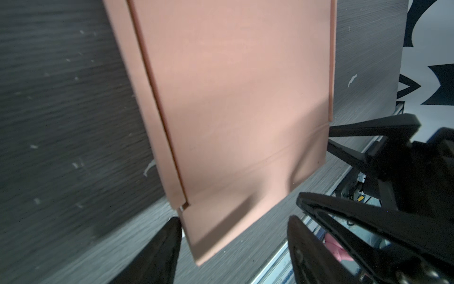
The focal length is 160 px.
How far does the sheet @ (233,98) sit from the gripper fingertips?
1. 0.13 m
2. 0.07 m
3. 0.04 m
2
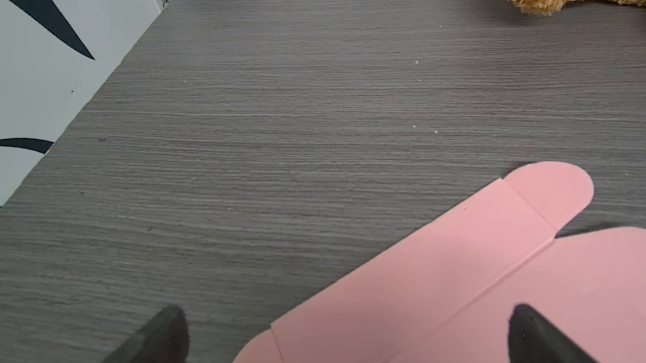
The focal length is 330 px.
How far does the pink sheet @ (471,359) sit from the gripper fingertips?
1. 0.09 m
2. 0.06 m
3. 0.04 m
1
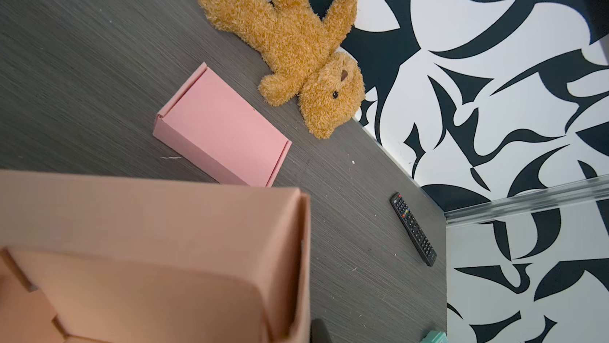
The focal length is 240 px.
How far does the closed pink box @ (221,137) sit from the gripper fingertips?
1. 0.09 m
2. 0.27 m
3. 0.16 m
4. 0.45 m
2
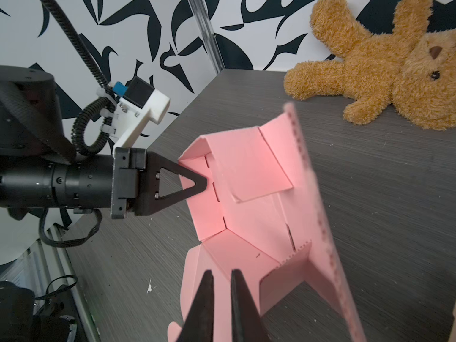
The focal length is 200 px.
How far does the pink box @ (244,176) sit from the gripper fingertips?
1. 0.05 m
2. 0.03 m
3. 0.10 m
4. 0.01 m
1
